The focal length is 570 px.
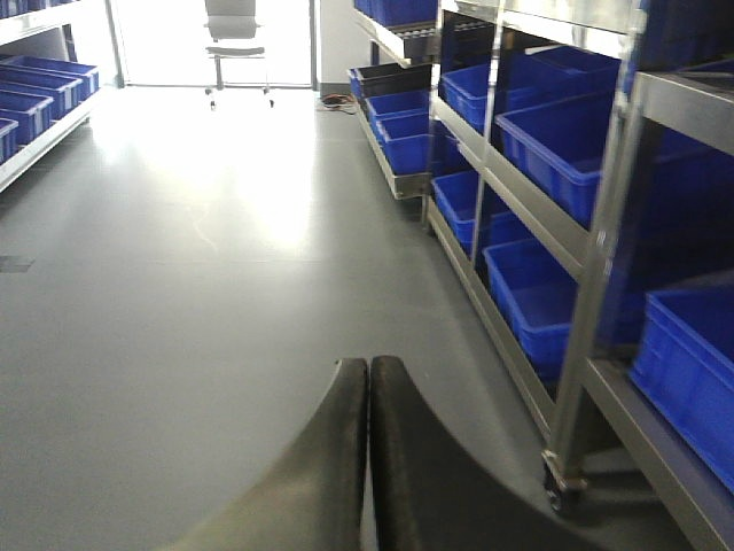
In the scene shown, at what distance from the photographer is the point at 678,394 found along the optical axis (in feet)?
2.827

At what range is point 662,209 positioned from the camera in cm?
98.5

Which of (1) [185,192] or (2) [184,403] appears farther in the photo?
(1) [185,192]

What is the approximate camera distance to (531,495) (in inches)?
47.06

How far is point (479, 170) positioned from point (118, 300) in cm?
126.4

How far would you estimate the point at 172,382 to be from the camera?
1536mm

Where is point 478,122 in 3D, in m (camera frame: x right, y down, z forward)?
(0.338, -0.403, 1.696)

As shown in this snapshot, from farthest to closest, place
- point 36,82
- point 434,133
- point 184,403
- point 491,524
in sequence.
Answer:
point 36,82 > point 434,133 > point 184,403 > point 491,524

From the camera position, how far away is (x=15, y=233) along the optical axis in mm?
2412

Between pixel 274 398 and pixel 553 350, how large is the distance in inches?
27.91

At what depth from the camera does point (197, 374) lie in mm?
1572

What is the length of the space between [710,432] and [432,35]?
1.827m

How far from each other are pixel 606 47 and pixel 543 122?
0.517m

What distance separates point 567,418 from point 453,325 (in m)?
0.689

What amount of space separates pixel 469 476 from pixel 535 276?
1677 mm

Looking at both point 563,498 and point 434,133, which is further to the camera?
point 434,133

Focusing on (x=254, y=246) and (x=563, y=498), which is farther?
(x=254, y=246)

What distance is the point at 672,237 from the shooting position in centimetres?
98.8

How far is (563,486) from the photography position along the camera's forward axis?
3.631ft

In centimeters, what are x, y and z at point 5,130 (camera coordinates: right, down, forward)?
(-154.5, -54.2, 244.3)

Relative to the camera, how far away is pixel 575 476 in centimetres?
112.3

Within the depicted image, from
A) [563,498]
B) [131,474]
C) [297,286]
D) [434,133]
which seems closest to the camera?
[563,498]

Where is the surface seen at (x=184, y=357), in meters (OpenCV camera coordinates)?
(-0.525, 0.292, 1.640)
